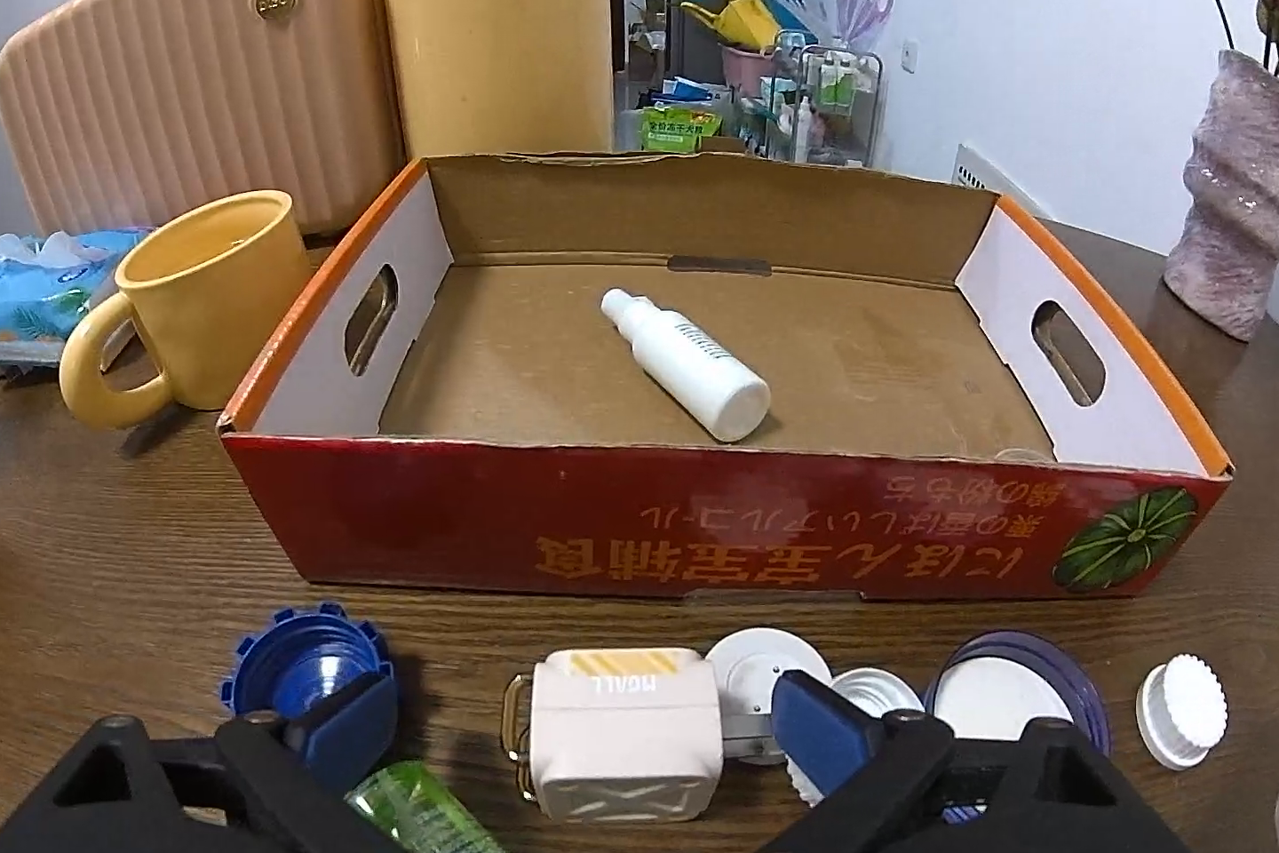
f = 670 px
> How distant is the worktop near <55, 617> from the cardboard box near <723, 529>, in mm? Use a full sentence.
The worktop near <55, 617> lies at a distance from the cardboard box near <723, 529> of about 263 millimeters.
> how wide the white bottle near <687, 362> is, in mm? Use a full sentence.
A gripper closing on the white bottle near <687, 362> needs an opening of about 28 millimeters.
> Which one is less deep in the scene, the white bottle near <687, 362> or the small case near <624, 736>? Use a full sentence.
Looking at the white bottle near <687, 362> and the small case near <624, 736>, what sits nearer the lens is the small case.
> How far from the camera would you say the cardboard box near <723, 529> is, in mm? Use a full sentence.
Relative to the camera, the cardboard box near <723, 529> sits at a depth of 177 millimeters.
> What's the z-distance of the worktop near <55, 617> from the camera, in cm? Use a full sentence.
From the viewpoint of this photo, the worktop near <55, 617> is 20.9 centimeters away.
